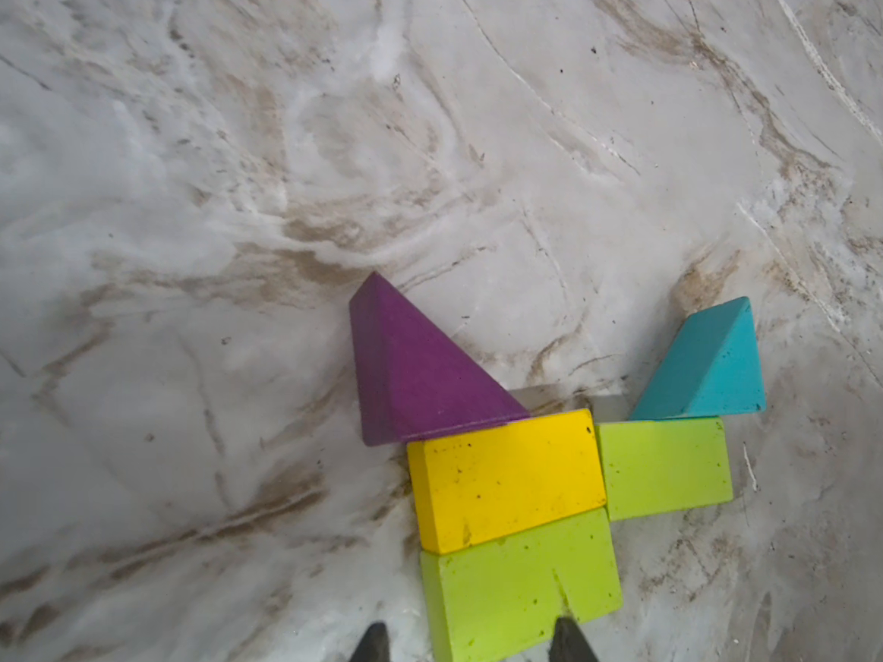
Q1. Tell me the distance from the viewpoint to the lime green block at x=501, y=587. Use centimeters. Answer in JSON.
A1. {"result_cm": 14.5}

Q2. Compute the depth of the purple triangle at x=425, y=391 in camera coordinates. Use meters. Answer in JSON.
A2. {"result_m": 0.130}

